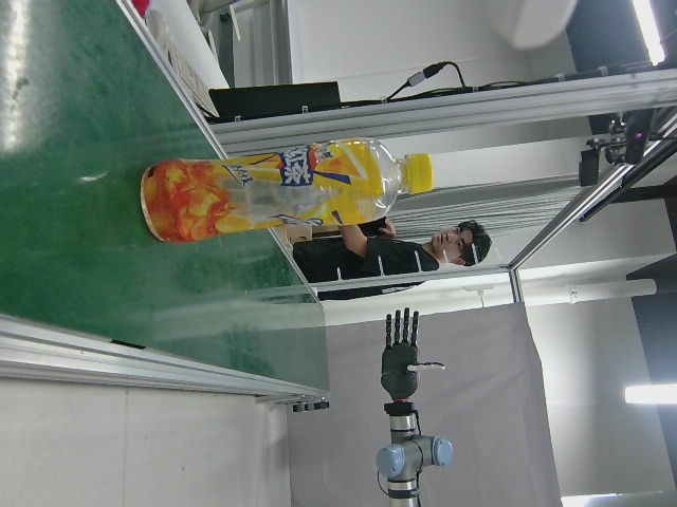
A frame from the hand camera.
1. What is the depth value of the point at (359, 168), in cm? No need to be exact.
Depth: 37 centimetres.
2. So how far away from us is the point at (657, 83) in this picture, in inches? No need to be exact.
I'd say 29 inches.
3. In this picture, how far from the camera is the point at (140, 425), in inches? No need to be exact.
The point at (140, 425) sits about 29 inches away.
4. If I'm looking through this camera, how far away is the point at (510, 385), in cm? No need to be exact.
It's roughly 178 centimetres from the lens.
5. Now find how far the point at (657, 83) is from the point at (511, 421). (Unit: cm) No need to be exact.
It comes to 134 centimetres.
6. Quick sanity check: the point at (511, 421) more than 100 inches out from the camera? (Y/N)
N
